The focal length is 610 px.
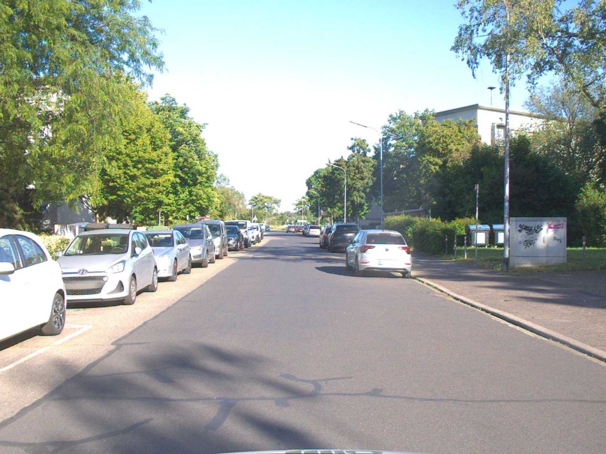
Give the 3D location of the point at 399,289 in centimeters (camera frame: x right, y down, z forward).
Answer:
(241, 149, 1537)

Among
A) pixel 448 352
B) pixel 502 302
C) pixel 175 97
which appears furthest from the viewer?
pixel 175 97

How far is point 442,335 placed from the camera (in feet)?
28.8

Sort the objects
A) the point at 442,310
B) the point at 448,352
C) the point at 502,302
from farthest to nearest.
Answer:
the point at 502,302, the point at 442,310, the point at 448,352

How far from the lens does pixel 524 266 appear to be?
19.6 m

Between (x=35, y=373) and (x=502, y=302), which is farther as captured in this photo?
(x=502, y=302)

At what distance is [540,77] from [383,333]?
10794mm

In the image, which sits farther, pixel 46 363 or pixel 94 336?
pixel 94 336

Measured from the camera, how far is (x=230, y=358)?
7118mm

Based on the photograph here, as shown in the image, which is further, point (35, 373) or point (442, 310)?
point (442, 310)

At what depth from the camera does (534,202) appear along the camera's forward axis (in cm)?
3854

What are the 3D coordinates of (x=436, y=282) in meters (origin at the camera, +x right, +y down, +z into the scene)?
(3.79, 1.49, 17.41)

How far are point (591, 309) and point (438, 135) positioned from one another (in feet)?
203

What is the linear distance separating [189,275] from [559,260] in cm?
1201

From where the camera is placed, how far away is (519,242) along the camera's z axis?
1995 centimetres

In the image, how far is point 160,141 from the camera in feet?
135

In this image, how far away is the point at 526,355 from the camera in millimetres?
7586

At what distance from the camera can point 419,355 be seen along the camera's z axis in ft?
24.2

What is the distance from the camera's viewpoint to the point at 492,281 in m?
16.7

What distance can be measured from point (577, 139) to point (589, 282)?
67355 mm

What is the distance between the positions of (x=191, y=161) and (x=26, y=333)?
3981 centimetres

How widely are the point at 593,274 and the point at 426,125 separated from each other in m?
61.6

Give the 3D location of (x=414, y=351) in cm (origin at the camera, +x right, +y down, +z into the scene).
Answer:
(139, 148, 765)
